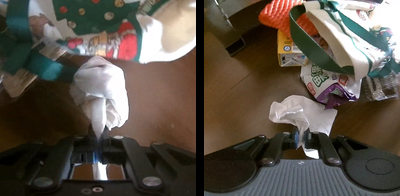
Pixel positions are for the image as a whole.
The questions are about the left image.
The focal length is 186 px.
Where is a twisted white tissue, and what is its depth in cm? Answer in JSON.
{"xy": [102, 91], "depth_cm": 11.4}
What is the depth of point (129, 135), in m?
0.19
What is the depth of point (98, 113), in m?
0.11
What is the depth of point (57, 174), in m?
0.06
